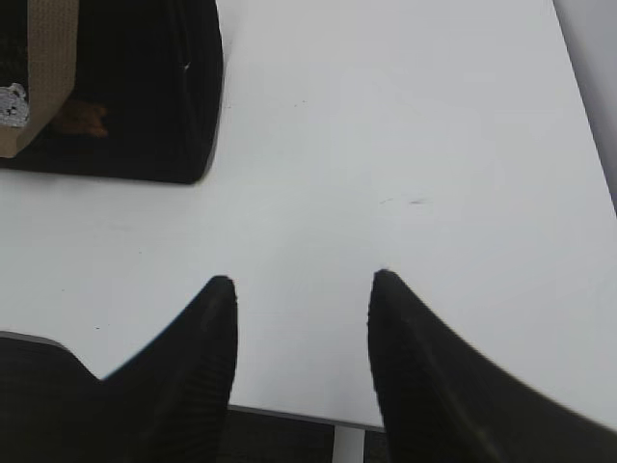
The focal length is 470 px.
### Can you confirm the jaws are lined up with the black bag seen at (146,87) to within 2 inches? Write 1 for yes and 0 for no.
0

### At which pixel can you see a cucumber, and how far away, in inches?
This photo doesn't show any cucumber.

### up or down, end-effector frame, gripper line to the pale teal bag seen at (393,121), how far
I can't answer that: there isn't a pale teal bag in the photo.

